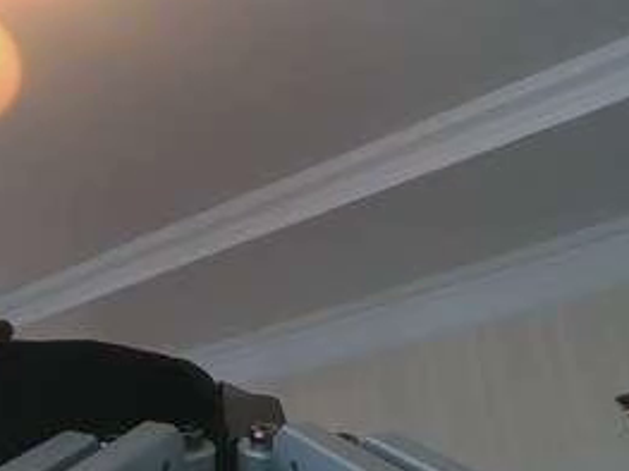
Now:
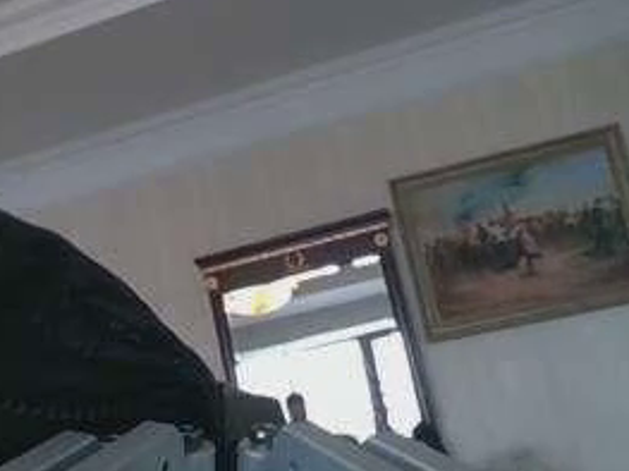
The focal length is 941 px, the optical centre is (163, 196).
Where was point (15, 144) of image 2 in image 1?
[408, 269]
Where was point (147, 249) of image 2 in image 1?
[560, 383]
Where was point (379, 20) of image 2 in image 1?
out of view
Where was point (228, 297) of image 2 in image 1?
out of view
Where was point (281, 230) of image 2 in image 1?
out of view
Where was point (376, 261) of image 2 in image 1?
out of view
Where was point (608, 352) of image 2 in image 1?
out of view
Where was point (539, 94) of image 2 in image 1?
out of view
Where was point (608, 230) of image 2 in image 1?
out of view
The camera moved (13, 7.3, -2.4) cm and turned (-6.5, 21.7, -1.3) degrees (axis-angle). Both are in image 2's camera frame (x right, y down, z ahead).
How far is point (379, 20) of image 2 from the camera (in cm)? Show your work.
In image 1: out of view, so can't triangulate
Depth ≈ 333.7 cm
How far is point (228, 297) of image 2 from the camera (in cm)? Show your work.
In image 1: out of view, so can't triangulate
Depth ≈ 357.6 cm
